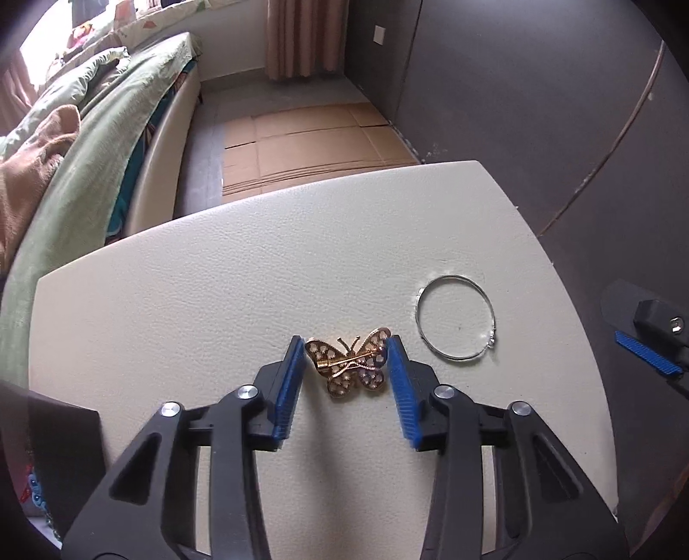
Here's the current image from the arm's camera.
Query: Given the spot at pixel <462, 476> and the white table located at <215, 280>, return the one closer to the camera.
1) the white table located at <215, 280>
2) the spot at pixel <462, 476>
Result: 2
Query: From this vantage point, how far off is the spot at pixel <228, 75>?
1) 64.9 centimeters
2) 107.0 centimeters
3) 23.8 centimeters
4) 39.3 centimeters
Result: 2
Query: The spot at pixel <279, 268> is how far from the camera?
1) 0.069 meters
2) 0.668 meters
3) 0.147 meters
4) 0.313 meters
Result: 3
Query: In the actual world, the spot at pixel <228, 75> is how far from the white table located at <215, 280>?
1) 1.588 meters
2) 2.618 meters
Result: 1
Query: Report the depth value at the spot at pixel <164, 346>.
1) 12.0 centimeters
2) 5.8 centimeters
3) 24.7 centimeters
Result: 1
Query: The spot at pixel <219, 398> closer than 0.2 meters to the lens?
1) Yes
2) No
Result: 1
